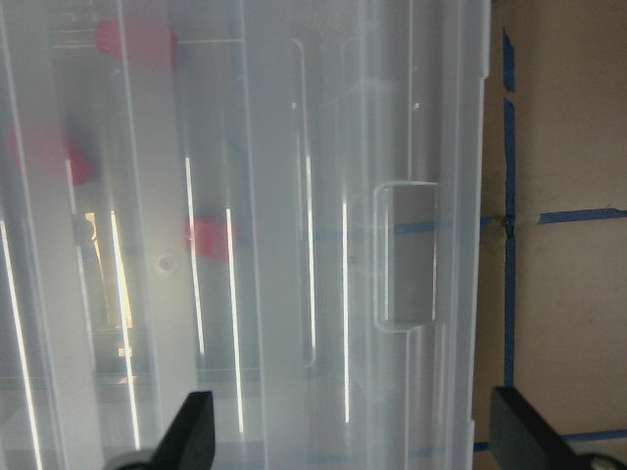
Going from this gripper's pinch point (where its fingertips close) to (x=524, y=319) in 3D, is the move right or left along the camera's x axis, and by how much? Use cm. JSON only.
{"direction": "right", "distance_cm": 19.4}

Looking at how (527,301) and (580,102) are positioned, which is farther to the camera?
(527,301)

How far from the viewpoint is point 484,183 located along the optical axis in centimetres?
42.9

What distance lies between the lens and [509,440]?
13.0 centimetres

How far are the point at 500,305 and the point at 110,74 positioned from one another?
393mm

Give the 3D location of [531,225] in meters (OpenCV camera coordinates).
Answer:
(0.204, -0.006, 0.436)

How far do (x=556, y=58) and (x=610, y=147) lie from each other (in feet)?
0.33

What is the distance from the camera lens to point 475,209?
264 mm

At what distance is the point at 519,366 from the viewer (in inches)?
18.15

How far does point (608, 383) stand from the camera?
467mm

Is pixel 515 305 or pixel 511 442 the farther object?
pixel 515 305

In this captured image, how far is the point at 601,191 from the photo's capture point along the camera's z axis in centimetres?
43.2

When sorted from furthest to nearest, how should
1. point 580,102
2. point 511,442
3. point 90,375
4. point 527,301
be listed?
1. point 527,301
2. point 580,102
3. point 90,375
4. point 511,442

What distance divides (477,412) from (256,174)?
0.35m

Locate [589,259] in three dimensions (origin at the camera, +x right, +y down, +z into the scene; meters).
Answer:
(0.265, 0.027, 0.444)

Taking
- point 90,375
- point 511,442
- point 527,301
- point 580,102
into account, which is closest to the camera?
point 511,442

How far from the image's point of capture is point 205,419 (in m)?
0.14

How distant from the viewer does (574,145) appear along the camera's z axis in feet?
1.39

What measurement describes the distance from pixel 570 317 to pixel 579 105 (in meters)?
0.21

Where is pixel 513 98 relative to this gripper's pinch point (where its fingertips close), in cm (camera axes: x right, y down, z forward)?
(16.7, -18.3, 25.5)

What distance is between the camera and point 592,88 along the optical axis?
41.5 centimetres

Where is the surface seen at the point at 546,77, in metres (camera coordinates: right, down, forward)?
(0.207, -0.141, 0.412)

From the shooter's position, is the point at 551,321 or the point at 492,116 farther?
the point at 551,321

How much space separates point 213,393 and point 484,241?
28.2 cm

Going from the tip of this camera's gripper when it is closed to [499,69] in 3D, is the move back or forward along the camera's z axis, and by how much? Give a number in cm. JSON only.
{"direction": "forward", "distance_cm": 25.1}

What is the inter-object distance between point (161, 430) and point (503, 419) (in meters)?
0.29

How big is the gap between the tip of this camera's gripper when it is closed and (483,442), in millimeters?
390
